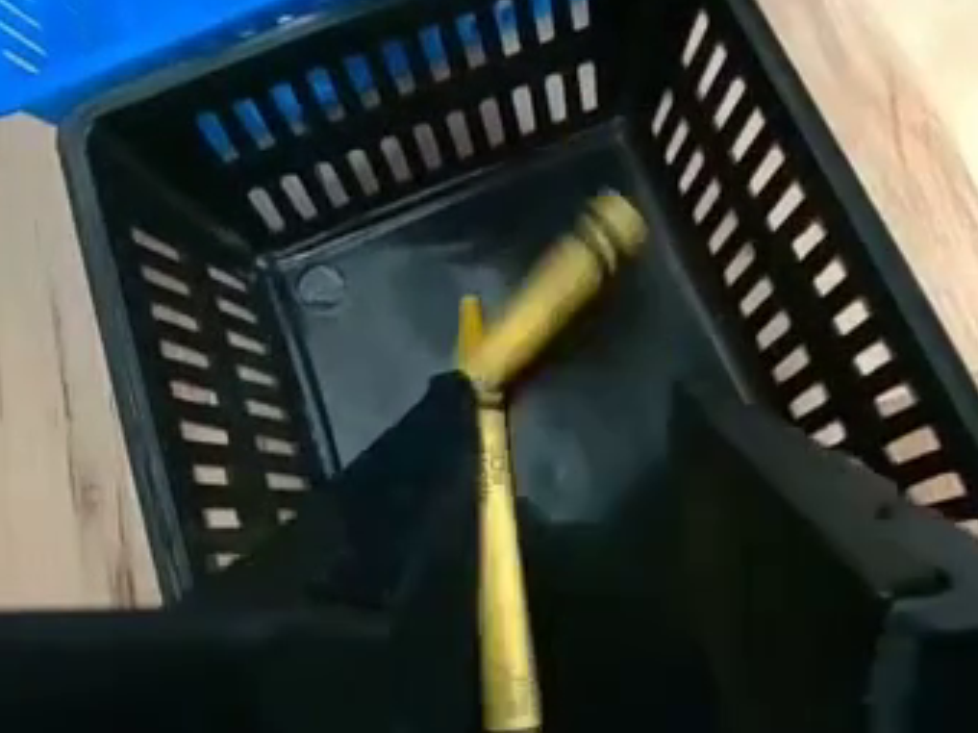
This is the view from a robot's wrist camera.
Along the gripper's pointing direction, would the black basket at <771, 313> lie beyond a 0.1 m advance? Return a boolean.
False
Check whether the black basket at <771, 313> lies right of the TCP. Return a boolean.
True
